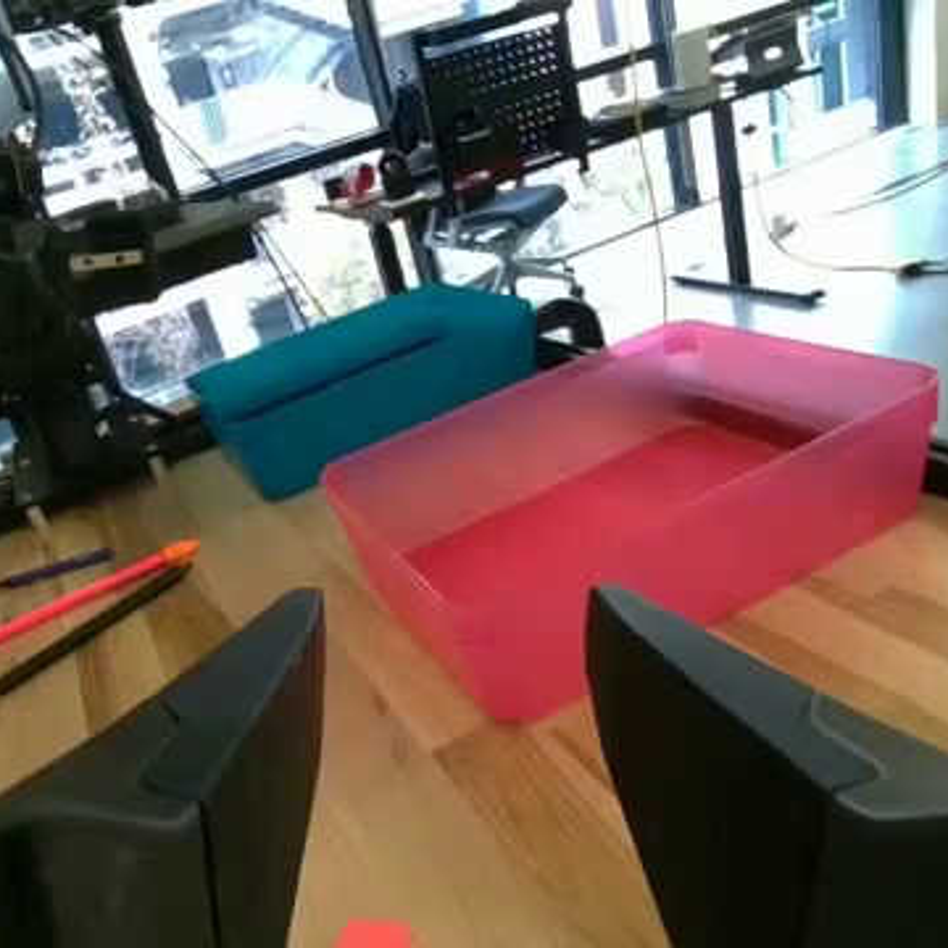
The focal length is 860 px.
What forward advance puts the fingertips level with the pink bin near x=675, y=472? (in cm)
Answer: 38.0
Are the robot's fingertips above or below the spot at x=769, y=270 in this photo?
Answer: below
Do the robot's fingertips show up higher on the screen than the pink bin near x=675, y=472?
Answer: no
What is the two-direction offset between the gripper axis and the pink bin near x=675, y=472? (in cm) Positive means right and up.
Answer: (16.0, -12.1)
